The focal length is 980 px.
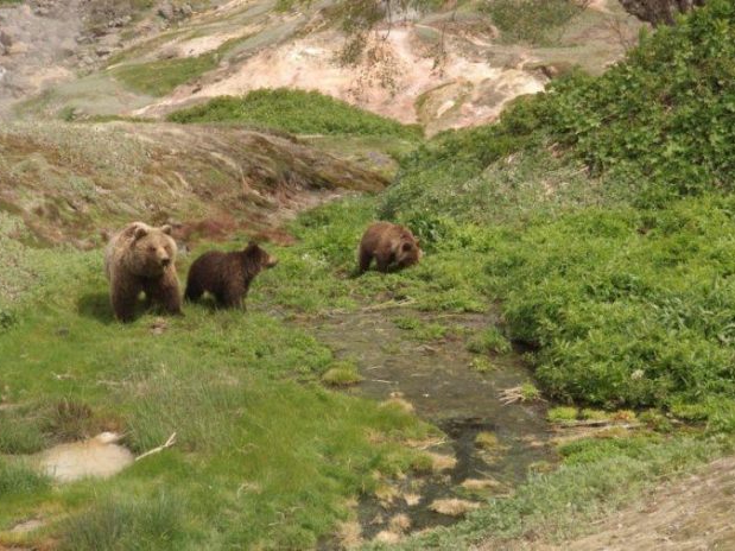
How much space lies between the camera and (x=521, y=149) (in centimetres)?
1978

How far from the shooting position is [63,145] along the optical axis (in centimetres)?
1981

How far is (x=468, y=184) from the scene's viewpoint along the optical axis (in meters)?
19.6

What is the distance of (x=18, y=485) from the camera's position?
27.8ft

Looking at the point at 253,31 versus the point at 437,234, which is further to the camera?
the point at 253,31

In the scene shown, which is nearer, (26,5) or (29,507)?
(29,507)

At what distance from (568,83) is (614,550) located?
1619cm

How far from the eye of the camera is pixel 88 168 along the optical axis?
765 inches

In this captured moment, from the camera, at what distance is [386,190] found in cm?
2276

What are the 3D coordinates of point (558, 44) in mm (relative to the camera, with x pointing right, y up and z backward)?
(8010, 9676, -40807)

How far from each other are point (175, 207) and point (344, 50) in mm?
5021

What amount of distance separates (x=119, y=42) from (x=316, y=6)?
2041 centimetres

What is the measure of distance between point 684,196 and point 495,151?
484 cm

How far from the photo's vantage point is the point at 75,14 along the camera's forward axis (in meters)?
71.3

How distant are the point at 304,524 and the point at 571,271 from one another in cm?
671

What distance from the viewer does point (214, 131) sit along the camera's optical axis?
1023 inches

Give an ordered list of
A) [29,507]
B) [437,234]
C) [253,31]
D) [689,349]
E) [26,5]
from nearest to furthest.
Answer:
1. [29,507]
2. [689,349]
3. [437,234]
4. [253,31]
5. [26,5]

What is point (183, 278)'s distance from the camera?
15.7 meters

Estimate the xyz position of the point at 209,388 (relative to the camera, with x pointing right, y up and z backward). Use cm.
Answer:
(-166, -119, -1030)

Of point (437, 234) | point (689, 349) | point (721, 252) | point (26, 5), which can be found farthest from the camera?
point (26, 5)

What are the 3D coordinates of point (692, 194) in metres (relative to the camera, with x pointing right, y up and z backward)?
(5.45, 1.36, -16.28)

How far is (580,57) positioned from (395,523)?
34.6 metres

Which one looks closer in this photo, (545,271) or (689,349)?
(689,349)
